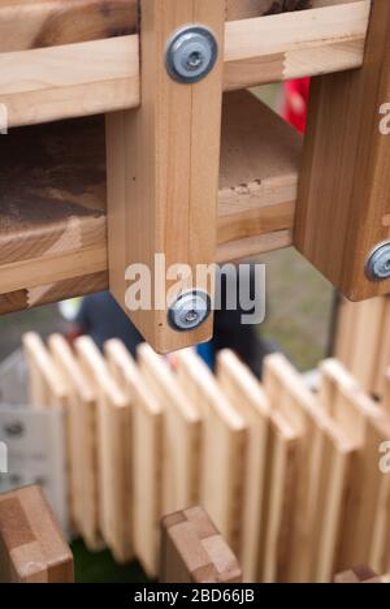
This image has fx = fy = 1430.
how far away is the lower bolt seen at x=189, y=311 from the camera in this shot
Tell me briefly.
Maybe 87.8 cm.

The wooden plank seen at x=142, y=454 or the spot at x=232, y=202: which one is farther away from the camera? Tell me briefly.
My answer is the wooden plank seen at x=142, y=454.

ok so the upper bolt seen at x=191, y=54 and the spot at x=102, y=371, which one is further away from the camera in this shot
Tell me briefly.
It's the spot at x=102, y=371.

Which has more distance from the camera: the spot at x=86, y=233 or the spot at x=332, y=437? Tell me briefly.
The spot at x=332, y=437 lies farther out.

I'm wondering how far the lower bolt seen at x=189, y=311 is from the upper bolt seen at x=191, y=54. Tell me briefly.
Roughly 16.2 cm in a straight line.

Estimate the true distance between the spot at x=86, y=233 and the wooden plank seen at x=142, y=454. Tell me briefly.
Around 105.6 cm.

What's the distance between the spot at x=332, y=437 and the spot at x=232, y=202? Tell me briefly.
Just about 86.3 cm.

